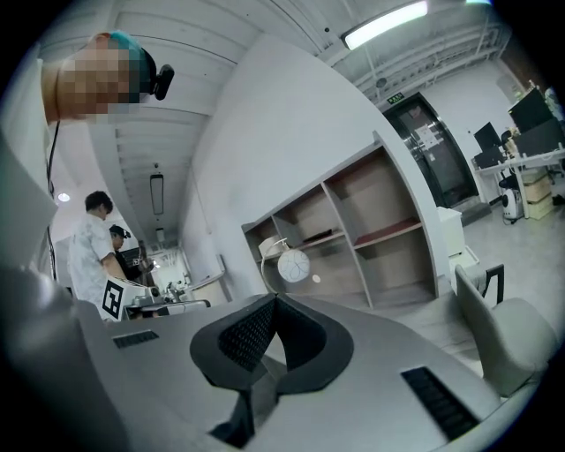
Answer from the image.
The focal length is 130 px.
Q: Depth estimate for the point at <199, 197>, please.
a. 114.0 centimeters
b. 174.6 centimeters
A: b. 174.6 centimeters
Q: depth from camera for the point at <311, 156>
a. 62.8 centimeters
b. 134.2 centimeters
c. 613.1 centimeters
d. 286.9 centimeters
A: a. 62.8 centimeters
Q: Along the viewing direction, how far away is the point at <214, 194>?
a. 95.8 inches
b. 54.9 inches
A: b. 54.9 inches
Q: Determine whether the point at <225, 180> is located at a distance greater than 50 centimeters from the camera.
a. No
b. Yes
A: b. Yes
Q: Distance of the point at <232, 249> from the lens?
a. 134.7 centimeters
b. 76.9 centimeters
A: a. 134.7 centimeters
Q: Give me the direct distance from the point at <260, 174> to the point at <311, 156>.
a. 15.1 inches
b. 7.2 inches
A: a. 15.1 inches
